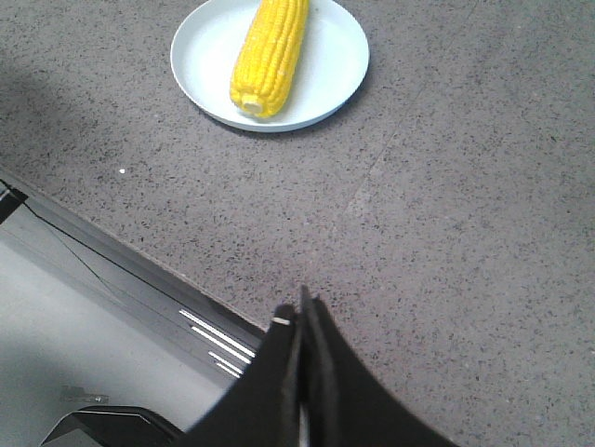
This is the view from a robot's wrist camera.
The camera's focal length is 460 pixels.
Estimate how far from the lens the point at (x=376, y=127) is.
41.2 centimeters.
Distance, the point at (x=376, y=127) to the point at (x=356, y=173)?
5.5 centimeters.
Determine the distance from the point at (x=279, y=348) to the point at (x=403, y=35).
45.1 centimeters.
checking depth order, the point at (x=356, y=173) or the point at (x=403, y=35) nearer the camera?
The point at (x=356, y=173).
